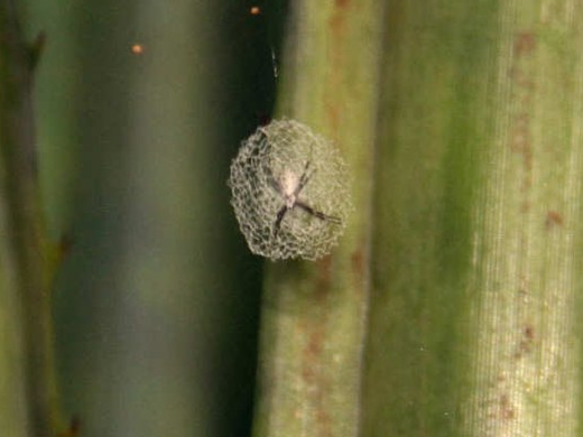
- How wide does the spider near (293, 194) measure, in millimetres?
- ~10 mm
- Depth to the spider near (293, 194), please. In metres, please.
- ~0.225 m
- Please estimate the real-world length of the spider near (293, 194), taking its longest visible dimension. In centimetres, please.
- ~1.4 cm
